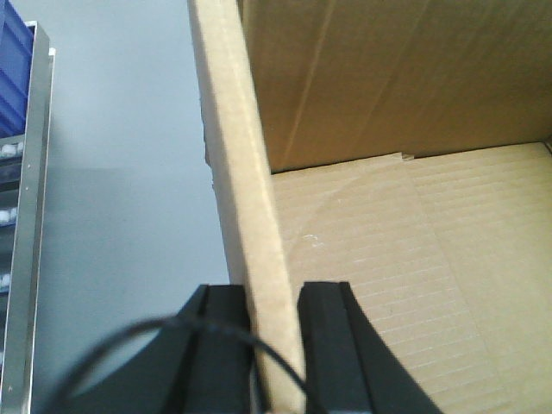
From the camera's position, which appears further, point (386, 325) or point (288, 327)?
point (386, 325)

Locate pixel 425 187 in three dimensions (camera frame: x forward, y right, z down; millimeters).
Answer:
(329, 123, 0)

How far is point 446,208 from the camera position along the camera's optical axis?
0.317 metres

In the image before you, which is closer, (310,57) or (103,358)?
(310,57)

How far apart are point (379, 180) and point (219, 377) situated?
27.7cm

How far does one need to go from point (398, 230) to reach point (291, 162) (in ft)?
0.330

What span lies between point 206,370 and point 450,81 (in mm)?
250

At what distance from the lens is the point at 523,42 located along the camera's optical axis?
0.269 meters

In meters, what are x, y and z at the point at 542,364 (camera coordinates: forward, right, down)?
(0.288, 0.186, 0.119)

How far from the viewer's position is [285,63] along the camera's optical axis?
21.6cm

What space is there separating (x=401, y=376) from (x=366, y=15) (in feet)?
0.553

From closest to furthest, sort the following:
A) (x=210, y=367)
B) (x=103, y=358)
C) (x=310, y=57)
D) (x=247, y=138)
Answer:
(x=210, y=367) → (x=247, y=138) → (x=310, y=57) → (x=103, y=358)

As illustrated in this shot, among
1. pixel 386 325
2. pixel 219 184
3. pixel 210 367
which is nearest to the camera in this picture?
pixel 210 367

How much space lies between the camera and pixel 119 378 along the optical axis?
0.072 metres

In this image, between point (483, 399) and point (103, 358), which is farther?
point (103, 358)

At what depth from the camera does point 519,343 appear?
0.305m

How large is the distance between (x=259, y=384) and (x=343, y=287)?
0.031 metres

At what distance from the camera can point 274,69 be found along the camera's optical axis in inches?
8.67

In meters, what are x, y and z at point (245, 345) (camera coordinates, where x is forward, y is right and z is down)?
(0.085, -0.004, 0.031)

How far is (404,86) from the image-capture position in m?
0.254

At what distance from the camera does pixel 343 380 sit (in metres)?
0.076

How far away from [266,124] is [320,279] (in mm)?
107

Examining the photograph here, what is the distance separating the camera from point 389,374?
76mm
